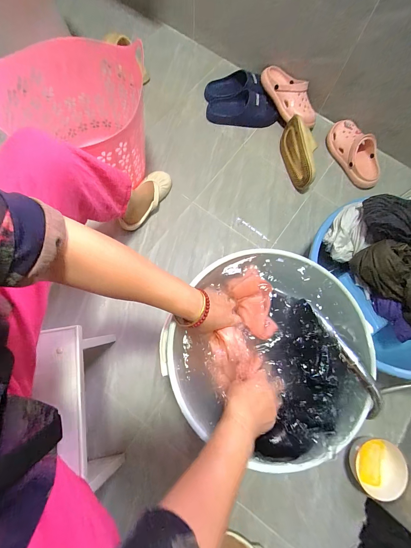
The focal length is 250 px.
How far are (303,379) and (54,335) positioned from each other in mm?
448

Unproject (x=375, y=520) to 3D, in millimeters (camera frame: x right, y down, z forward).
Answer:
(429, 623, 639)

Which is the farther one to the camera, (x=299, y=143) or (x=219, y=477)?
(x=299, y=143)

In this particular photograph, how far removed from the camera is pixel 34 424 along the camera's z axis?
0.354 metres

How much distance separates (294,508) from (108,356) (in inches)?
24.76

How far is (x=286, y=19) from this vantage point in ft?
3.059

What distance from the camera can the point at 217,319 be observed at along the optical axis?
1.387 feet

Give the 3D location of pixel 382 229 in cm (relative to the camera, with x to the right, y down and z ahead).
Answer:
(42.1, -10.7, 60.4)

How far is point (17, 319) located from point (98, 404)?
0.430 meters

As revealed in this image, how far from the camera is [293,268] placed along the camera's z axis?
456 millimetres

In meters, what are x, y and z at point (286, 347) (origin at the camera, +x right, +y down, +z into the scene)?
(0.135, 0.122, 0.422)

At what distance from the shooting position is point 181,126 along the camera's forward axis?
100.6 centimetres

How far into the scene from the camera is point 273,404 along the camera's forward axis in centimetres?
38.7

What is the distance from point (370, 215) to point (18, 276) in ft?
2.278

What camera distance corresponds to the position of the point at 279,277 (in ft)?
1.492

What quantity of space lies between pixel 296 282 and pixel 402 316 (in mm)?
385

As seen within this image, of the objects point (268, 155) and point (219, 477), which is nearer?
point (219, 477)

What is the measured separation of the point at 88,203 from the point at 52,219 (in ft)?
0.889

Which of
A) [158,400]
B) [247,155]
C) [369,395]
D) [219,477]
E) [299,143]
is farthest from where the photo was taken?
[247,155]

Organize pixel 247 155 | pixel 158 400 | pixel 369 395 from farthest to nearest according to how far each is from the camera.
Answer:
1. pixel 247 155
2. pixel 158 400
3. pixel 369 395

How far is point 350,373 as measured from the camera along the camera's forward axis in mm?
407

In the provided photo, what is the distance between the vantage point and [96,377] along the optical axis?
28.59 inches

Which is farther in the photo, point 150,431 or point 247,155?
point 247,155
